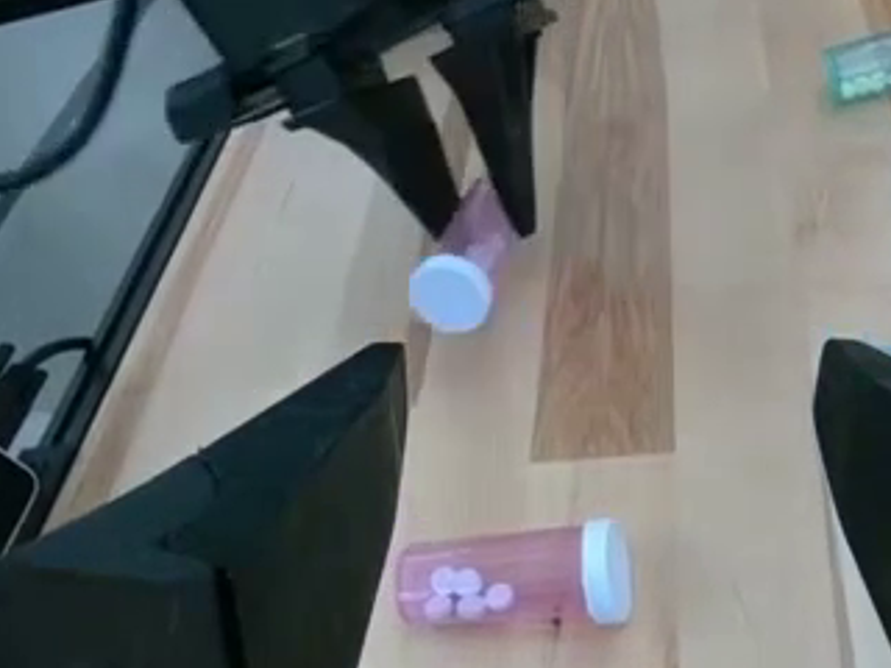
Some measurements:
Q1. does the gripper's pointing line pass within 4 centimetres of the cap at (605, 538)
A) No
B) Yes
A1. A

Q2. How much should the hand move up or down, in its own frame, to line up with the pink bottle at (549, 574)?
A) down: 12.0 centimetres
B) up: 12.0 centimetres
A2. A

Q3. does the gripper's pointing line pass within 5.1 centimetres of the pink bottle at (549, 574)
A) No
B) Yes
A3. A

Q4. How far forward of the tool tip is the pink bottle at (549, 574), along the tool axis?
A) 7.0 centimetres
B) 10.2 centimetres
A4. B

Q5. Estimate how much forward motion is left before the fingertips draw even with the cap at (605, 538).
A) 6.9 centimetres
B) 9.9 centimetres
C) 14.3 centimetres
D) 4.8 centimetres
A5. B

